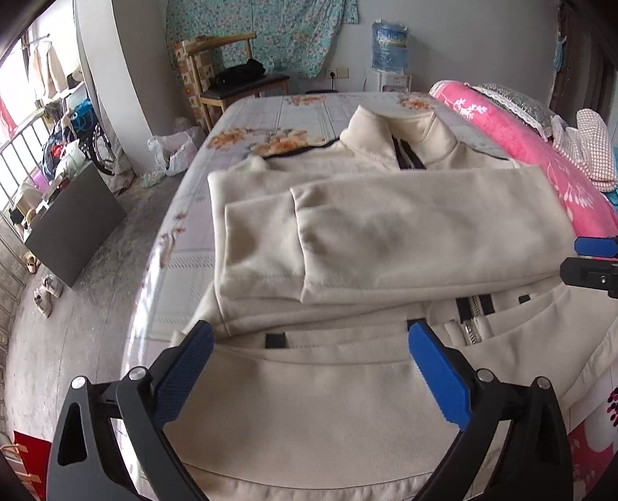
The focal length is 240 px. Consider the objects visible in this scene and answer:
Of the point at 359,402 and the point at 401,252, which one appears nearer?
the point at 359,402

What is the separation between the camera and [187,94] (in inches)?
49.92

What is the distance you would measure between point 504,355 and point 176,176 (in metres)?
1.547

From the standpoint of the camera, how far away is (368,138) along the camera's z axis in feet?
0.972

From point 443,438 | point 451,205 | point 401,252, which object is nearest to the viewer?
point 443,438

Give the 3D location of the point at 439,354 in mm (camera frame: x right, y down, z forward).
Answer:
(51, 40, 78)

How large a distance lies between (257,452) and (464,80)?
2420 millimetres

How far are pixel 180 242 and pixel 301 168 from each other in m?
0.172

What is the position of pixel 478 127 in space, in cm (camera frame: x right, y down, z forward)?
(39.5, -29.2, 40.7)

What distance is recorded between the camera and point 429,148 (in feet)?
0.987

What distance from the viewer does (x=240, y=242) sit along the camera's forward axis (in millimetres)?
206

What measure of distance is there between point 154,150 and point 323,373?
1499 mm

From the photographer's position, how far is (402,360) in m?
0.152

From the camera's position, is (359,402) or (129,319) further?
(129,319)

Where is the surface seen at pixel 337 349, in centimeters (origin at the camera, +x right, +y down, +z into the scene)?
(2.0, 6.8, 15.7)

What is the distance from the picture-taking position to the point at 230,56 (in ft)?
4.031

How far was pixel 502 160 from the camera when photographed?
0.275 meters

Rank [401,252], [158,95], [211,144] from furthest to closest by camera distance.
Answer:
[158,95] > [211,144] > [401,252]

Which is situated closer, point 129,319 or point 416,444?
point 416,444

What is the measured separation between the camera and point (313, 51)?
4.197 ft

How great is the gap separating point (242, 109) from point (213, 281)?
1.630 feet

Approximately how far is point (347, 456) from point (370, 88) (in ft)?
6.621

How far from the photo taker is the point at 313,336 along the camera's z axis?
164 millimetres
